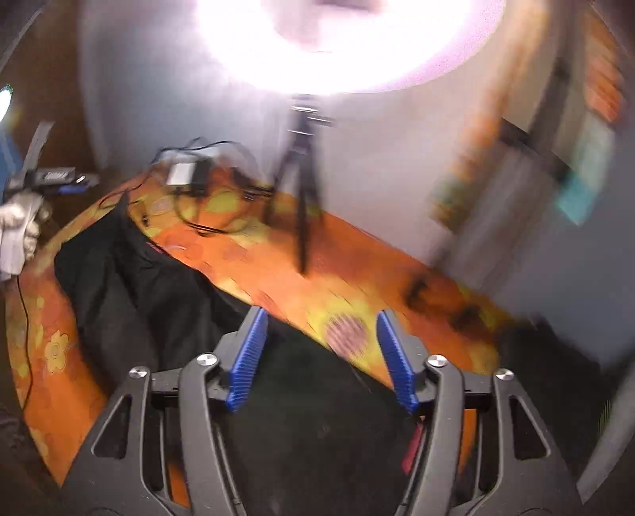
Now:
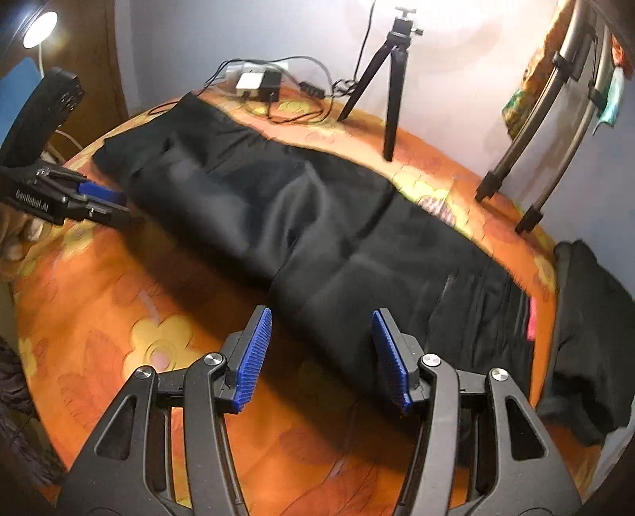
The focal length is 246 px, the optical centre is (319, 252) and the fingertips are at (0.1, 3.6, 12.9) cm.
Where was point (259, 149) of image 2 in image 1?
[174, 282]
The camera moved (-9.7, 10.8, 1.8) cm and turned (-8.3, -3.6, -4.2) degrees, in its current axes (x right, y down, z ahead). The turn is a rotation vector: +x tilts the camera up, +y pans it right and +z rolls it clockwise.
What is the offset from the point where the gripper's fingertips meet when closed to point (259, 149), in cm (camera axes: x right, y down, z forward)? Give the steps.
Same point in image 1: (174, 282)
Lens distortion: too large to triangulate
Depth by eye ≈ 27.0 cm
Right of the camera ≈ -7.1 cm
Down from the camera ≈ -12.3 cm
Offset = (right, down, depth) - fingertips = (-7.1, -12.3, 27.0) - (0.1, 3.6, 12.9) = (-7.2, -15.9, 14.1) cm
Is that point where the fingertips would close? no
